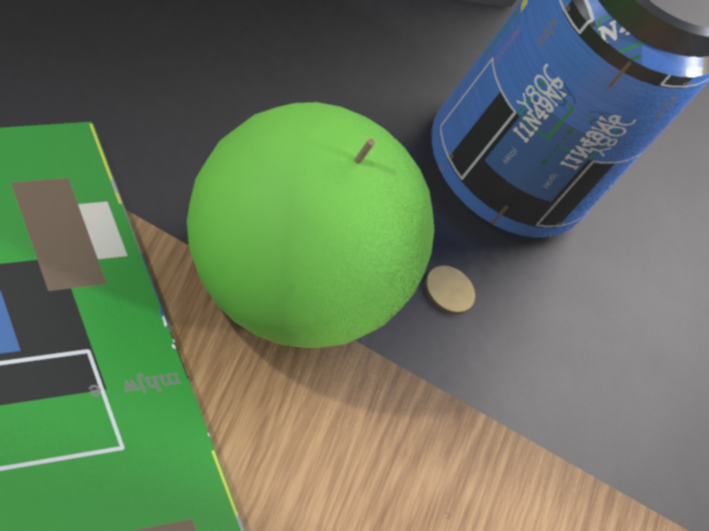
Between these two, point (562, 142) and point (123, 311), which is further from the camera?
point (562, 142)

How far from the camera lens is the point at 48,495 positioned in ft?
1.80

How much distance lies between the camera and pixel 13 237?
592 millimetres

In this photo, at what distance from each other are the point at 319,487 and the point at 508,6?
0.25m

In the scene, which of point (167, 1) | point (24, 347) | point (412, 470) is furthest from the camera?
point (167, 1)

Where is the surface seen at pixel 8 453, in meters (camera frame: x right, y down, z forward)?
(-0.101, 0.055, 0.550)

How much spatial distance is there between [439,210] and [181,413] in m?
0.15

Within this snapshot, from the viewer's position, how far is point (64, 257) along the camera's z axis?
59.6 cm

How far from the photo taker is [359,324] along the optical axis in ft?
1.94

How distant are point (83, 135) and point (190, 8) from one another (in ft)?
0.29

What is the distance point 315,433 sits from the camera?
612 millimetres

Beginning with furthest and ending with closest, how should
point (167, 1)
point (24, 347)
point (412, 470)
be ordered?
point (167, 1)
point (412, 470)
point (24, 347)

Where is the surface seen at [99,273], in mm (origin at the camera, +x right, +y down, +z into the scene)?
(-81, 3, 598)

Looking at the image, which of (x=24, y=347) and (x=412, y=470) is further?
(x=412, y=470)

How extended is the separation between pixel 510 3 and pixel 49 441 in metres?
0.30

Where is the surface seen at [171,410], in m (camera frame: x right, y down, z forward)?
(-0.056, 0.045, 0.582)

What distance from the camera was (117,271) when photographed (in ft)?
1.97

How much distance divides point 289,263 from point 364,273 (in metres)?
0.02

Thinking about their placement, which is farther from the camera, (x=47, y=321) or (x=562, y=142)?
(x=562, y=142)

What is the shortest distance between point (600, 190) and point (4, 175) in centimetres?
21.4

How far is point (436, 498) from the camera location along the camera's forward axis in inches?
24.34

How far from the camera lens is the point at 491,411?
648 millimetres

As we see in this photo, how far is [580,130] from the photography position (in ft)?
2.11
